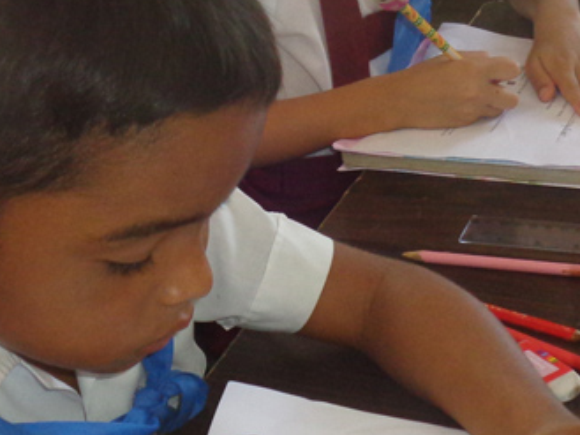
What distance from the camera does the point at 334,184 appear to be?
1454 mm

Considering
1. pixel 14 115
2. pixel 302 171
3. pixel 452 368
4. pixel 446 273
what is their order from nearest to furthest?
pixel 14 115
pixel 452 368
pixel 446 273
pixel 302 171

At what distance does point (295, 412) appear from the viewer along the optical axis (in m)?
0.79

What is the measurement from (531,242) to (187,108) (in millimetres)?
419

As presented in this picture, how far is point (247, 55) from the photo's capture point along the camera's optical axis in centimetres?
68

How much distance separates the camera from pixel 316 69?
1.39m

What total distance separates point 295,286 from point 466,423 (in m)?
0.22

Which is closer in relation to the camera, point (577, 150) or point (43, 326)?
point (43, 326)

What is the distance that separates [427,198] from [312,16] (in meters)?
0.42

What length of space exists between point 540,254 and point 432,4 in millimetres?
932

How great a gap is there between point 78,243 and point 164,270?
0.06 metres

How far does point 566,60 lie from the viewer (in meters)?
1.19

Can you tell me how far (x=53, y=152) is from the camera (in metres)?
0.63

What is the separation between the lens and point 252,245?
94 cm

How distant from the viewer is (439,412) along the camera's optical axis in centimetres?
80

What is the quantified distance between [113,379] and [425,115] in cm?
45

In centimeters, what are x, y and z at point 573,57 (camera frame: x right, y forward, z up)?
(30, 119, 17)

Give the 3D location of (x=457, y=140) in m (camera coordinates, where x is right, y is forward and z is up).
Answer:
(0.17, 1.11, 0.08)

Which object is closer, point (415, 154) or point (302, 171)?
point (415, 154)

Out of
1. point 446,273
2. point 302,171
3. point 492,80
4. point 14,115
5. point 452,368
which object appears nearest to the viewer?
point 14,115

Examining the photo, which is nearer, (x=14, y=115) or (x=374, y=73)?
(x=14, y=115)

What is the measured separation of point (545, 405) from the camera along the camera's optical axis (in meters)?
0.74

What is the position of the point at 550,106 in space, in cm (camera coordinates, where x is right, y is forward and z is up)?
(27, 116, 12)
